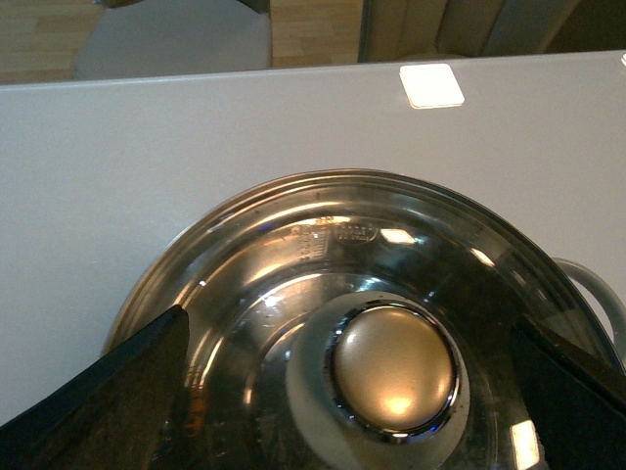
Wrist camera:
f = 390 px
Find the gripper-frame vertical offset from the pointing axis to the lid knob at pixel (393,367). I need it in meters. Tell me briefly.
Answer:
It's 0.029 meters down.
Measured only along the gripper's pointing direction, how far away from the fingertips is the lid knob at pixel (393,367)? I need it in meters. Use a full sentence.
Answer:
The remaining forward travel before the fingers are even with the lid knob at pixel (393,367) is 0.011 meters.
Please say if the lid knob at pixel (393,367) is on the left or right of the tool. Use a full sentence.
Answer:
Relative to the gripper, the lid knob at pixel (393,367) is on the right.
